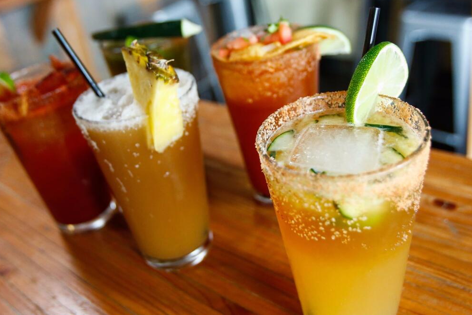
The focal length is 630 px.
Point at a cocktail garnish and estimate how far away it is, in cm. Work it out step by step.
Pixel: (155, 94)
Opposite edges: (135, 40), (171, 142)
Apparent size = √((171 - 135)² + (142 - 40)²) = 108 px
Physical size ≈ 6.6 cm
Depth = focal length · physical size / apparent size = 630 · 6.6 / 108 = 38.5 cm
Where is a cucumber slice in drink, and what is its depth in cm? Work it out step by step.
Pixel: (152, 30)
Opposite edges: (91, 36), (201, 27)
Apparent size = √((201 - 91)² + (36 - 27)²) = 110 px
Physical size ≈ 8.9 cm
Depth = focal length · physical size / apparent size = 630 · 8.9 / 110 = 51.0 cm
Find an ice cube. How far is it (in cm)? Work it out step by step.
Pixel: (337, 148)
Opposite edges: (293, 149), (381, 146)
Apparent size = √((381 - 293)² + (149 - 146)²) = 88 px
Physical size ≈ 4.8 cm
Depth = focal length · physical size / apparent size = 630 · 4.8 / 88 = 34.4 cm
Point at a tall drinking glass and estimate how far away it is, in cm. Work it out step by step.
Pixel: (150, 172)
Opposite edges: (109, 79), (191, 264)
Apparent size = √((191 - 109)² + (264 - 79)²) = 202 px
Physical size ≈ 14.1 cm
Depth = focal length · physical size / apparent size = 630 · 14.1 / 202 = 44.0 cm
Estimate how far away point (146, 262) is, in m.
0.476
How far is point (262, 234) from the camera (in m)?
0.473
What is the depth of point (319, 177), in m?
0.322
